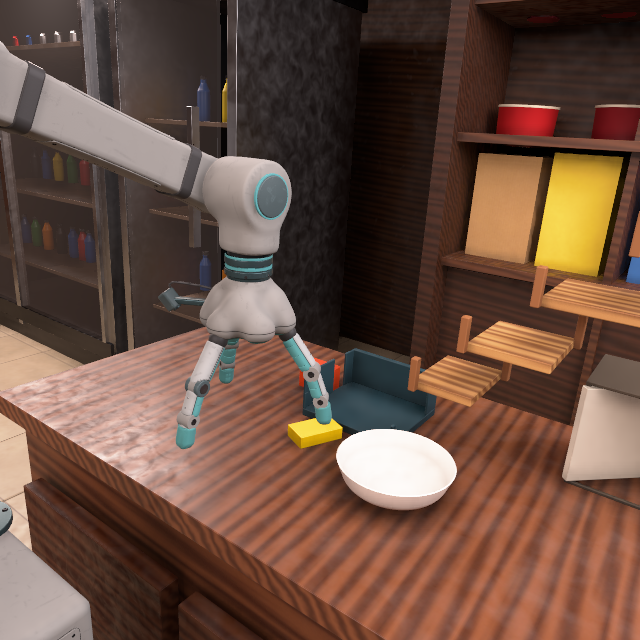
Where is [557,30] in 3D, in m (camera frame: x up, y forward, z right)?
(1.212, 2.312, 0.995)

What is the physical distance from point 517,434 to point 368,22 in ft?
9.991

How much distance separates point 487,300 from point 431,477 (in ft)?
5.293

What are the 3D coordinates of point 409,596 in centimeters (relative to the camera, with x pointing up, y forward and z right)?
(-32.7, 65.2, 10.6)

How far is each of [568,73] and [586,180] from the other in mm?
569

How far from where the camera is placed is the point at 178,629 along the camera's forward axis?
884 mm

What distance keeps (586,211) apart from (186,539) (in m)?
1.910

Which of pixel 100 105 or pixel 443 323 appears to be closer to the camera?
pixel 100 105

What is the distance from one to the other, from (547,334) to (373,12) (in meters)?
3.057

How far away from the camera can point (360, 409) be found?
3.472 feet

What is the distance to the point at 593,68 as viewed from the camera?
2.267m

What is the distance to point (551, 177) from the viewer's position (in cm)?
215.0

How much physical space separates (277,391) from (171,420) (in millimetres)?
231

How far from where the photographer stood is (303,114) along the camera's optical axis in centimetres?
247.0

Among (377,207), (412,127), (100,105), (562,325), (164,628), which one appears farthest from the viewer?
(377,207)

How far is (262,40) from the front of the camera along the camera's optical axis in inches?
85.38

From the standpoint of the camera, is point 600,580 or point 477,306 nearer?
point 600,580

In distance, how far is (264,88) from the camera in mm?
2238

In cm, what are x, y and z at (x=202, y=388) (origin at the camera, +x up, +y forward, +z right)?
(-8.1, 65.5, -13.9)

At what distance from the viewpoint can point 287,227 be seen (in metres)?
2.565

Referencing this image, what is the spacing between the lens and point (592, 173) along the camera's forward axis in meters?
2.064

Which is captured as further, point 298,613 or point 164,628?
point 164,628

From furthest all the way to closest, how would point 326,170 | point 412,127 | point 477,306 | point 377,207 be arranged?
point 377,207, point 412,127, point 326,170, point 477,306
